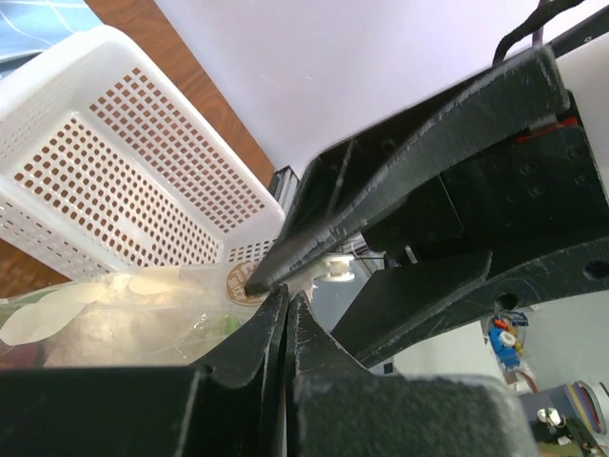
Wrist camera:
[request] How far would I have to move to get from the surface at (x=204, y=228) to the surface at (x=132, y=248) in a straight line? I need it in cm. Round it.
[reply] 14 cm.
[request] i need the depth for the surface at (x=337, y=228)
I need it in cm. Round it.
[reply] 13 cm.
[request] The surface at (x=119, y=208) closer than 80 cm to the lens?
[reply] Yes.
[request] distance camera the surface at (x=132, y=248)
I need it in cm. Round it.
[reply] 43 cm.
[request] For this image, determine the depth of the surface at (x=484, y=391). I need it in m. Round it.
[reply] 0.03 m.
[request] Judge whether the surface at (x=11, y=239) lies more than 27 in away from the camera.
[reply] No.
